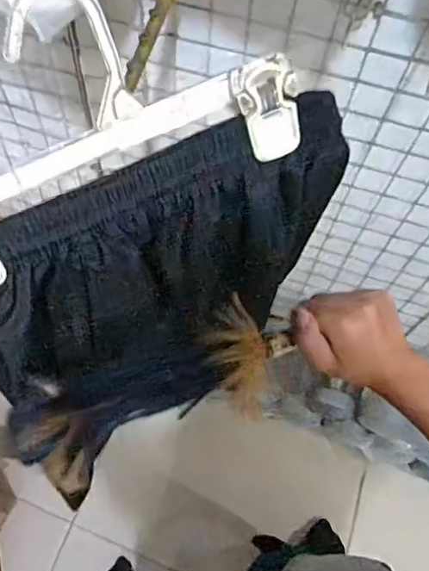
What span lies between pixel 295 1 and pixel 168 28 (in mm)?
181

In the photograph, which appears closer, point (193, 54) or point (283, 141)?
point (283, 141)

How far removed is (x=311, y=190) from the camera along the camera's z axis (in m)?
0.40

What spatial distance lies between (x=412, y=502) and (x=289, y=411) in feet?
1.04

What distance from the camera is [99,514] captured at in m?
1.25

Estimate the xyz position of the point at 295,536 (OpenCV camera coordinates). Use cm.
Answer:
(18.0, 57.2, 129.6)

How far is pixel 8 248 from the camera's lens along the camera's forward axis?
1.055ft

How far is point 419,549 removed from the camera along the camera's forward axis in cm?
126.5

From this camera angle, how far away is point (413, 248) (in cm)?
98.6

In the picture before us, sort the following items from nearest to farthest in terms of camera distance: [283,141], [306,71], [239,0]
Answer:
[283,141]
[239,0]
[306,71]

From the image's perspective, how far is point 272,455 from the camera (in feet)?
4.41

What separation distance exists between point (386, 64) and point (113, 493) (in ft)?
3.45

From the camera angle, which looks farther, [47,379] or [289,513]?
[289,513]

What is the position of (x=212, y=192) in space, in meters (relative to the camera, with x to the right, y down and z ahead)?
(-0.002, -0.063, 0.368)

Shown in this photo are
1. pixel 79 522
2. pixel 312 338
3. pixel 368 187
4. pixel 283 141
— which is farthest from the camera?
pixel 79 522

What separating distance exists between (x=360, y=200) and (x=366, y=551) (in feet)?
2.77

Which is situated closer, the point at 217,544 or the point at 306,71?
the point at 306,71

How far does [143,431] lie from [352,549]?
1.795 feet

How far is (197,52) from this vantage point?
2.433 ft

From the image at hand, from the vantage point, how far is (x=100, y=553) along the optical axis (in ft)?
4.02

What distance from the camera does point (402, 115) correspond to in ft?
2.41

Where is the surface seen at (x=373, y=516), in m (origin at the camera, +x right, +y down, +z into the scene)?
(0.358, 0.523, 1.305)

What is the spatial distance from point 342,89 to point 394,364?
0.41m
